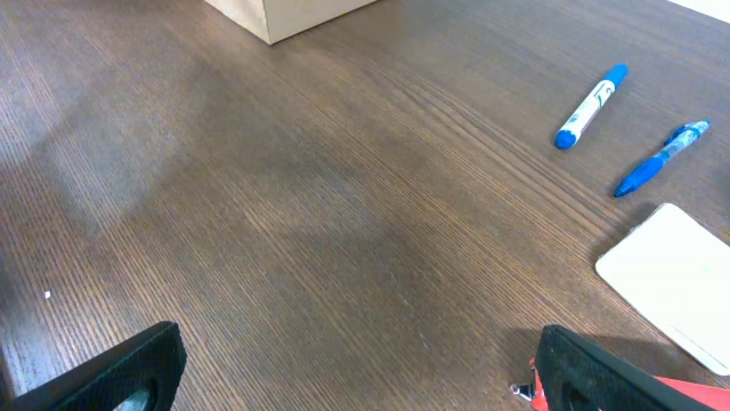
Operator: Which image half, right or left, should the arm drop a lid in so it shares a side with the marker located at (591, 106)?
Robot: right
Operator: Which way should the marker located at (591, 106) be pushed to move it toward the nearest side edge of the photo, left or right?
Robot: right
